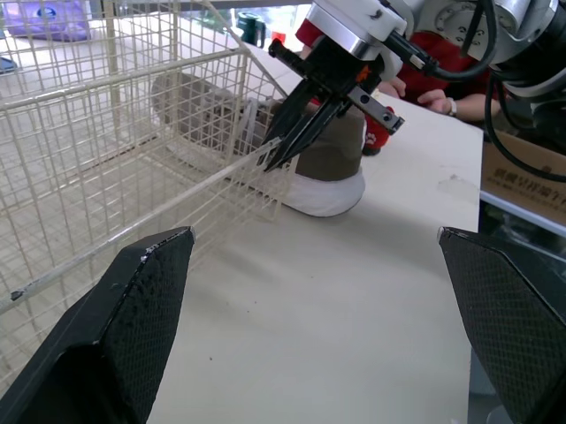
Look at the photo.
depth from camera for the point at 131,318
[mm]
63 mm.

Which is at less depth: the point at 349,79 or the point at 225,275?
The point at 349,79.

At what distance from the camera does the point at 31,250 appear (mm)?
243 mm.

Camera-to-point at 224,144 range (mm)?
325 mm.

